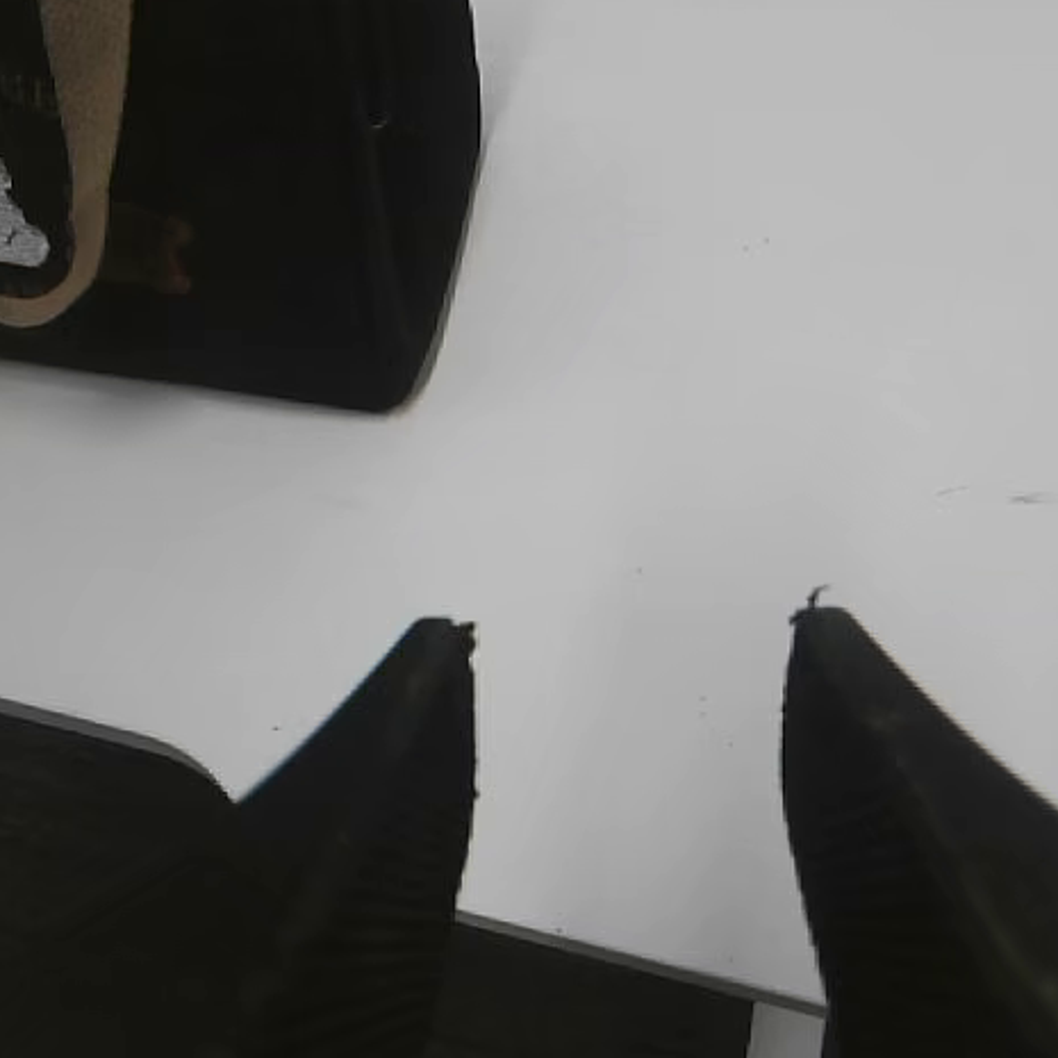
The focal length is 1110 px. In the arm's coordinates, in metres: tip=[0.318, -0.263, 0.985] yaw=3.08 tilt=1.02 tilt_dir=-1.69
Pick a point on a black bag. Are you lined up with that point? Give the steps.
Black bag: pixel (258, 171)
Spot straight below the gripper: (548, 1018)
Gap right in the image ~ -0.095 m
Gap up in the image ~ 0.212 m
Image right, in the arm's axes = (cos(yaw), sin(yaw)) = (cos(3.08), sin(3.08)) = (-0.998, 0.062)
Image up, in the arm's axes = (-sin(yaw), cos(yaw)) = (-0.062, -0.998)
Move = gap right * image right + gap up * image up = -0.095 * (-0.998, 0.062) + 0.212 * (-0.062, -0.998) = (0.082, -0.217) m
Target = tip + move = (0.318, -0.263) + (0.082, -0.217) = (0.400, -0.480) m
Length of the move = sqrt(0.082**2 + (-0.217)**2) = 0.232 m
Lined up (within 0.02 m)? 0.232 >= 0.02, so no
